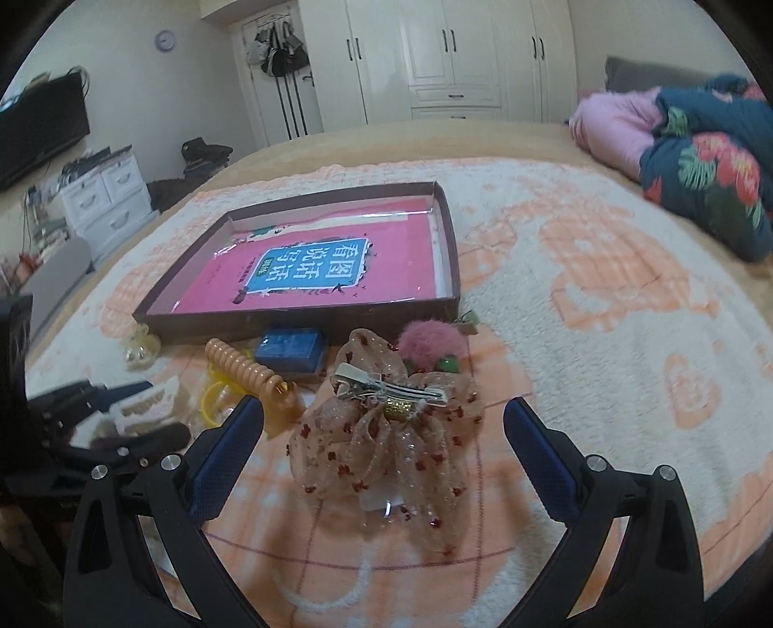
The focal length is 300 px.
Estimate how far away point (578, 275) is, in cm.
22.3
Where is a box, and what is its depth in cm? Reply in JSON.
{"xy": [334, 262], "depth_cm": 28.5}
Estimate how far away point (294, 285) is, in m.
0.268
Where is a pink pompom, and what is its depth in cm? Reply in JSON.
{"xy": [425, 341], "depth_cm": 16.1}
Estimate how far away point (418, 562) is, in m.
0.094
